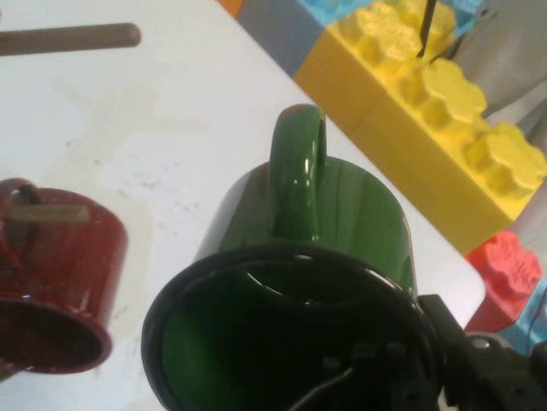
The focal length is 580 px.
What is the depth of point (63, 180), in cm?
51.5
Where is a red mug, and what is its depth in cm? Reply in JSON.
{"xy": [63, 276], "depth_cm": 34.9}
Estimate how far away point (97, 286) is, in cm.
36.4
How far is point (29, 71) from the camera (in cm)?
55.3
